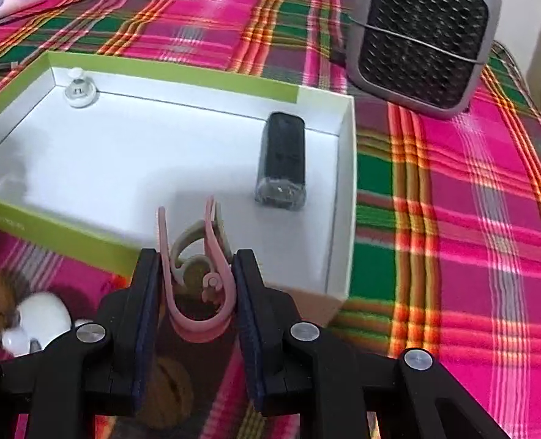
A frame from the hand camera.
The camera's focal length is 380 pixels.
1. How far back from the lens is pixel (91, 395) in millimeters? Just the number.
65
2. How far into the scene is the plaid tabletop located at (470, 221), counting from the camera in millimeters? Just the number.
235
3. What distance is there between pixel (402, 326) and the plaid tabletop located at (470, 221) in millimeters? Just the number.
99
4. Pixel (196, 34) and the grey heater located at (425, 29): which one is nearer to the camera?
grey heater located at (425, 29)
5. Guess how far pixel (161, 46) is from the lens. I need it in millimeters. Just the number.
315
